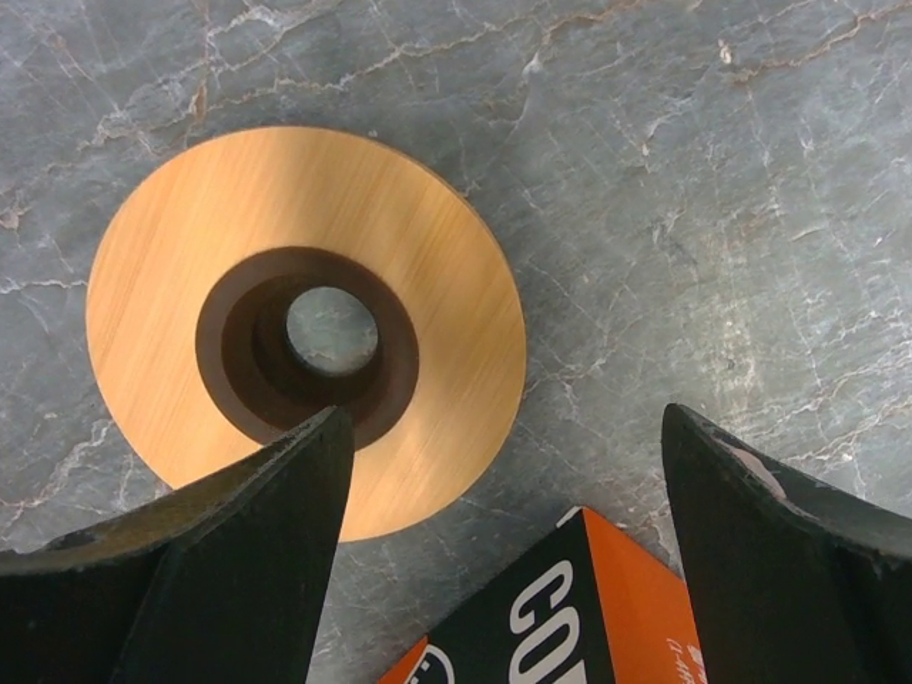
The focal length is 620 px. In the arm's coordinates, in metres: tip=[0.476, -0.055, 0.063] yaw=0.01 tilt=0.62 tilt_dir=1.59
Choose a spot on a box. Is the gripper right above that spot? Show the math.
Box: at (569, 607)
Spot straight below the gripper: (506, 389)
Error right in the picture ≈ 0.016 m
Error up in the picture ≈ -0.053 m
Picture right, in the arm's axes = (cos(yaw), sin(yaw)) = (cos(0.01), sin(0.01)) = (1.000, 0.010)
Picture up, in the arm's axes = (-sin(yaw), cos(yaw)) = (-0.010, 1.000)
Move = error right * picture right + error up * picture up = 0.016 * (1.000, 0.010) + (-0.053) * (-0.010, 1.000) = (0.017, -0.053) m
New position = tip + move = (0.476, -0.055) + (0.017, -0.053) = (0.493, -0.108) m
Distance to move = sqrt(0.017^2 + (-0.053)^2) = 0.056 m
Lined up (within 0.02 m)? 0.056 >= 0.02, so no
